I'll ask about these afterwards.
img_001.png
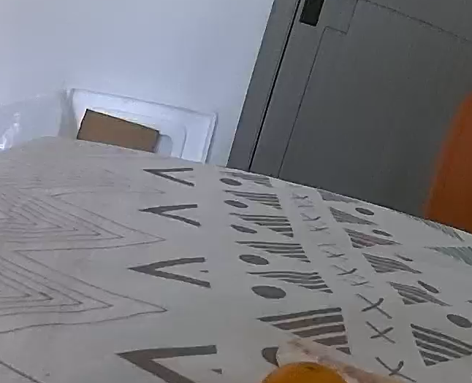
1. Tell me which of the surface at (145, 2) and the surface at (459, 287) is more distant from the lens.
surface at (145, 2)
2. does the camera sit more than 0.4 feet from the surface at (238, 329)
yes
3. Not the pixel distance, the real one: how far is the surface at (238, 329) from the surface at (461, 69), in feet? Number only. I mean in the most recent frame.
5.4
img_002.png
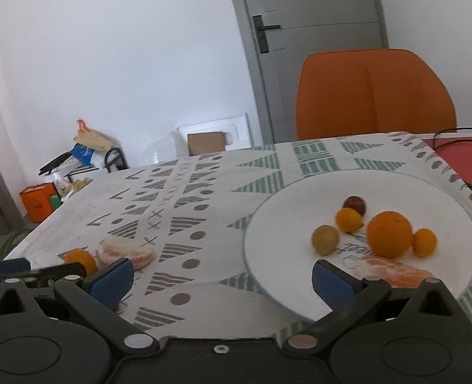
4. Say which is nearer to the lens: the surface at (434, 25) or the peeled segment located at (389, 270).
peeled segment located at (389, 270)
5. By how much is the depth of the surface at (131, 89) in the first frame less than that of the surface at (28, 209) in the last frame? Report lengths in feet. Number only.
1.6
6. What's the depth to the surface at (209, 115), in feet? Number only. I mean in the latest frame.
5.6
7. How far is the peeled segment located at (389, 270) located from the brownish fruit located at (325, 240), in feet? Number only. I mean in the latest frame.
0.2
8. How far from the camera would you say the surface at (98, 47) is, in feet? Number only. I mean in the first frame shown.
5.2
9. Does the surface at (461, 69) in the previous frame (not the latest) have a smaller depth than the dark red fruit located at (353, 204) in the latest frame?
no
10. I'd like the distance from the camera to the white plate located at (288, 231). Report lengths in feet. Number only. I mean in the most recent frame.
0.8
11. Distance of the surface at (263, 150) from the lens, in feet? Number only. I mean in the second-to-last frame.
5.6
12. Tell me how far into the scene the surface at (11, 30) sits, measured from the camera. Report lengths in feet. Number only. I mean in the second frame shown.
4.8
